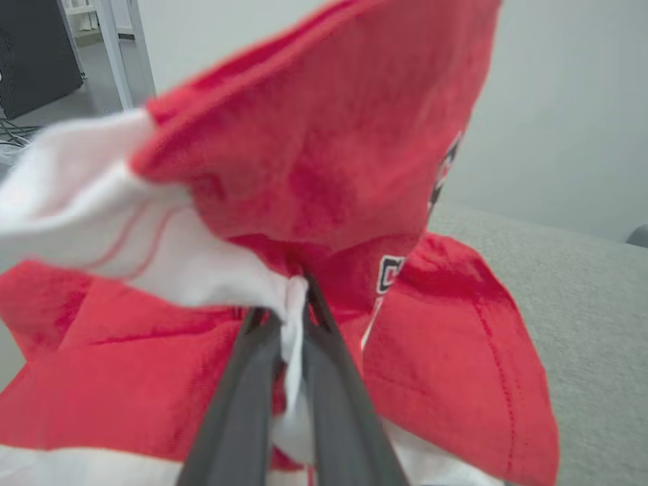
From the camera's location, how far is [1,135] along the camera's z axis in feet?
4.11

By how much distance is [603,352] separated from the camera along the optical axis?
199 millimetres

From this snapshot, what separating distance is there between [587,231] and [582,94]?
24.3 cm

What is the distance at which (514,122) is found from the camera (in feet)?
1.81

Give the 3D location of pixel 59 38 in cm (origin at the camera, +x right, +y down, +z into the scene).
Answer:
(-104.7, -81.5, 122.9)

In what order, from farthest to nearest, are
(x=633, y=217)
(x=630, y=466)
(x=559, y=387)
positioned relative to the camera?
1. (x=633, y=217)
2. (x=559, y=387)
3. (x=630, y=466)

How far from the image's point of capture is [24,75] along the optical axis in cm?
117.9

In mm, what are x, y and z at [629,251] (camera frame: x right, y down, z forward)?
(260, 7, 294)

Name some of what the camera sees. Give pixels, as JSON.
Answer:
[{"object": "red garment", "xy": [303, 134]}]

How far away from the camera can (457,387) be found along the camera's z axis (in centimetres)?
13.4

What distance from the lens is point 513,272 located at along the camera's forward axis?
253mm

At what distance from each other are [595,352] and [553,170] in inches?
18.66

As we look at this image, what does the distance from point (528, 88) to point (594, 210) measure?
244 millimetres

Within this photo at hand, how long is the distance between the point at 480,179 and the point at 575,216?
6.85 inches

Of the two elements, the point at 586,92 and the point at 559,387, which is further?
the point at 586,92

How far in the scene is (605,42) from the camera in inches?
18.25

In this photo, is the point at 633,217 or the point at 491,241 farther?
the point at 633,217

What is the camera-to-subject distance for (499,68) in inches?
20.30
